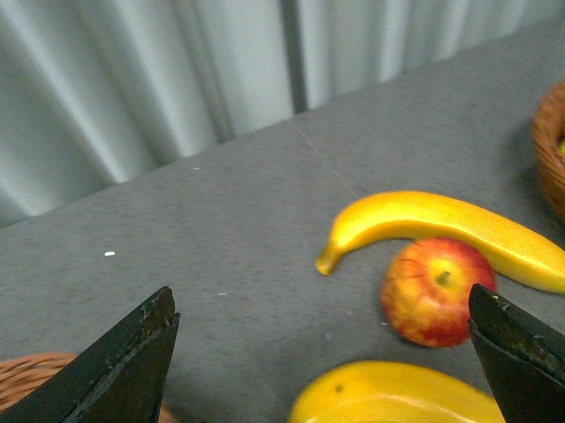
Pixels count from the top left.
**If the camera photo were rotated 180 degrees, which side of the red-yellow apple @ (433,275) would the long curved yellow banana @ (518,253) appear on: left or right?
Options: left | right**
left

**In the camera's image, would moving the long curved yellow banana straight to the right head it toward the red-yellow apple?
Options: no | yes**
no

